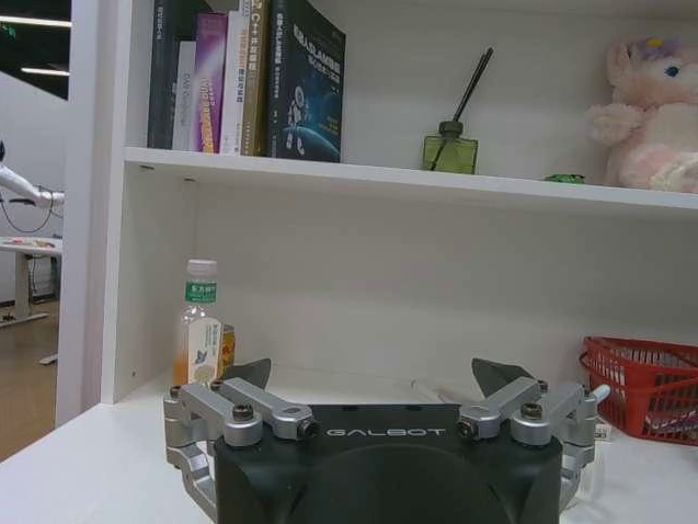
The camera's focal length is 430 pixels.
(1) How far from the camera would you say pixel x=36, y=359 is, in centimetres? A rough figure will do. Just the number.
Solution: 278
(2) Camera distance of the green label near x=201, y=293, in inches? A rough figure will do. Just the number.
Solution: 23
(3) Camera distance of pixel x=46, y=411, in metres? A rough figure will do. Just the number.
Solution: 2.08
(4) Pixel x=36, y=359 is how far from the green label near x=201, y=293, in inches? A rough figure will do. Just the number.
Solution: 115
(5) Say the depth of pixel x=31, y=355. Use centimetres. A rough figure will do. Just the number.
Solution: 282
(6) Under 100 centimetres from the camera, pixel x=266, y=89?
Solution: yep
